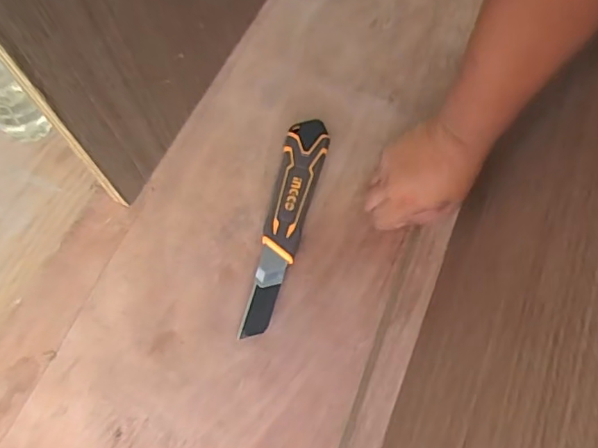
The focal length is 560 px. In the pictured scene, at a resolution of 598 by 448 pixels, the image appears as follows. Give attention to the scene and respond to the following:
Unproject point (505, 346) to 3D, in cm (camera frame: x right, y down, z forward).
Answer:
(13.0, 7.7, 35.3)

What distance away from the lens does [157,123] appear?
1.857ft

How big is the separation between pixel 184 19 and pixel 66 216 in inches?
9.17

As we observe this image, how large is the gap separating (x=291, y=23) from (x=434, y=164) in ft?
0.941

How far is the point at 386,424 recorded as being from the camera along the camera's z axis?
501mm

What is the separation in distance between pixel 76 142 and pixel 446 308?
1.159 ft

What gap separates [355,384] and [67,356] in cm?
26.5

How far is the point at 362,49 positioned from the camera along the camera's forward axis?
2.178 ft

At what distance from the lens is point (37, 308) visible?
518 millimetres

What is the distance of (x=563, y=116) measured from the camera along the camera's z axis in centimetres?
42.1

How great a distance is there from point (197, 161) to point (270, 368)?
0.754 feet

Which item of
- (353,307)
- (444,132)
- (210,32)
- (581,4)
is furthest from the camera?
(210,32)

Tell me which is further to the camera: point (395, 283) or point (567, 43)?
point (395, 283)

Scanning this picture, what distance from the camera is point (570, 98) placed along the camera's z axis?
0.420 m

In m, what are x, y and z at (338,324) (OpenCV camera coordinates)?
(0.038, 0.096, 0.531)

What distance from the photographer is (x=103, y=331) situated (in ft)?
1.675

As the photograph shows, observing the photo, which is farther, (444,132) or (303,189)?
(303,189)

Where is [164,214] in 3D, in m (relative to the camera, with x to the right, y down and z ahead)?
(-0.139, -0.010, 0.567)

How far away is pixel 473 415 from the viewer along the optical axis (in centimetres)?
35.5

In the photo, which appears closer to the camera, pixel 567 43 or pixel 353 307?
pixel 567 43

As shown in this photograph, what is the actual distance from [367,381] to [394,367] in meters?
0.029

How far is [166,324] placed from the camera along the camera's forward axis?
51.9 cm

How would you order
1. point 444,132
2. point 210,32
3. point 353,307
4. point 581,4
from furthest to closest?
point 210,32, point 353,307, point 444,132, point 581,4
